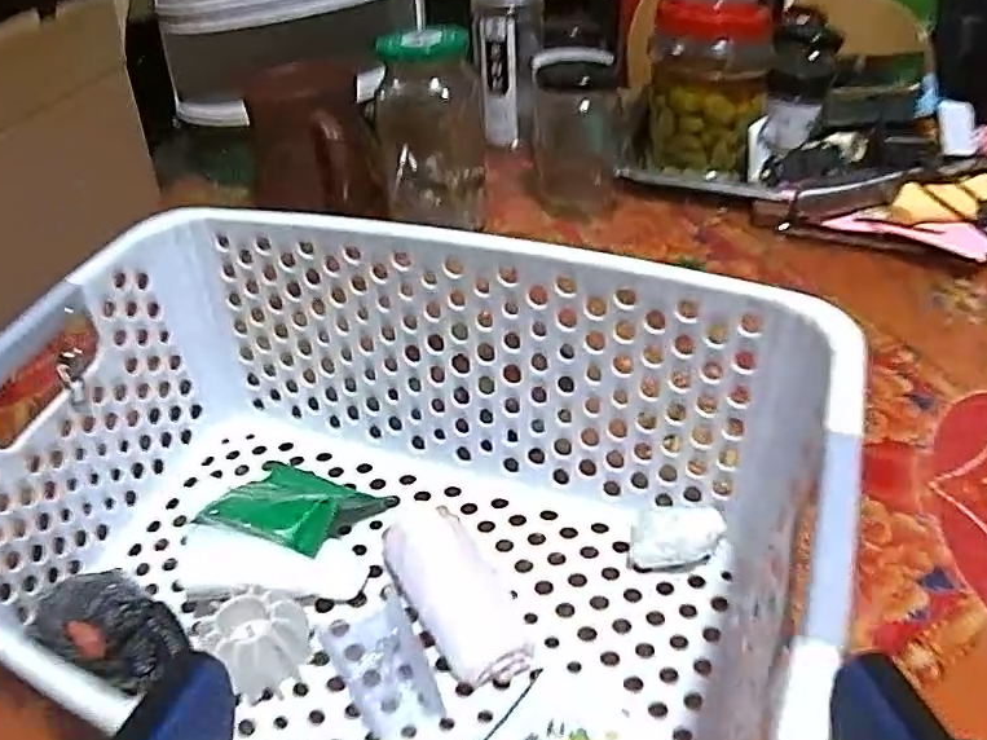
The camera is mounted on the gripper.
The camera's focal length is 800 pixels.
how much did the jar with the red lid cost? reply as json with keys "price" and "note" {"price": null, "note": "can't tell the price from the photo"}
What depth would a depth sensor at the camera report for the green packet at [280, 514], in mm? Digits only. 309
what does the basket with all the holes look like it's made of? plastic
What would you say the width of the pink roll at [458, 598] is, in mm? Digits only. 36
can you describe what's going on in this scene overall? a basket full of round holes sits on a table with a busy orange and red floral cover, holding a few small items like a green packet and a pale rolled-up piece. behind it there are jars, a brown jug and assorted clutter, and two dark blue gripper tips show at the bottom edge.
